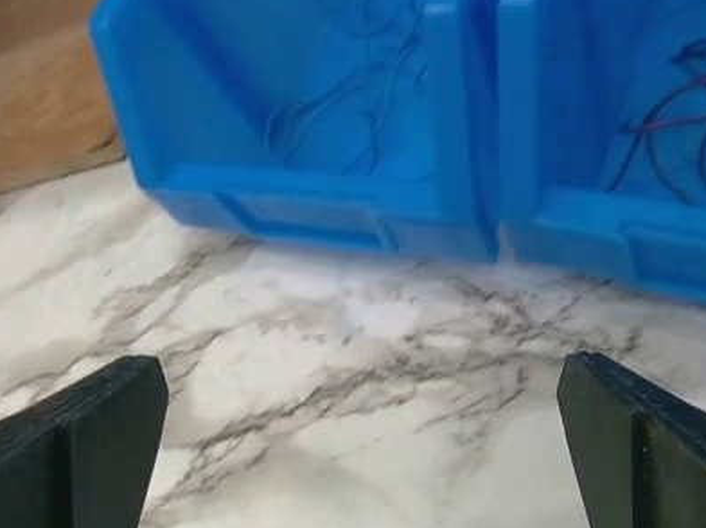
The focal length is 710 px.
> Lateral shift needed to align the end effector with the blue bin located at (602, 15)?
Right 82 mm.
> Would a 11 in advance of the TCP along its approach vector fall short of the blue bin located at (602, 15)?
No.
